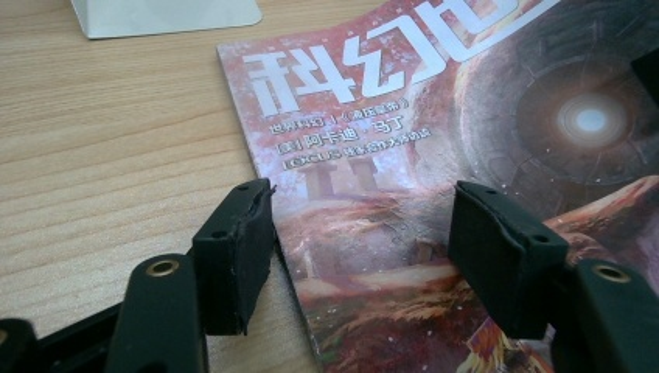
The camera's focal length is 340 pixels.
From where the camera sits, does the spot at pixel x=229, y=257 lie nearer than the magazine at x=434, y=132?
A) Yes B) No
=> A) Yes
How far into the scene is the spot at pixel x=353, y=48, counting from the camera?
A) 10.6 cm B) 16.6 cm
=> B) 16.6 cm
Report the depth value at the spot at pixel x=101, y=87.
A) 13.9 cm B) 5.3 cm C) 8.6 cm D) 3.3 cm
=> A) 13.9 cm
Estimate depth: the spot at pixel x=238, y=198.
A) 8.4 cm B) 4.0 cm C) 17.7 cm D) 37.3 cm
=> A) 8.4 cm
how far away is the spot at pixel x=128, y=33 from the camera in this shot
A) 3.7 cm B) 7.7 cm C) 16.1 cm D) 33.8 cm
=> C) 16.1 cm
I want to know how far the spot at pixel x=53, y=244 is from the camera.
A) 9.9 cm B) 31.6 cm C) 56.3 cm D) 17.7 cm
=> A) 9.9 cm
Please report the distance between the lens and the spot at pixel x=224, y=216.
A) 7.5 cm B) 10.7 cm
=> A) 7.5 cm
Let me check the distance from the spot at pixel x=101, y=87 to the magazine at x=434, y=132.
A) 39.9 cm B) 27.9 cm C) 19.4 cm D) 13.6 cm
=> D) 13.6 cm
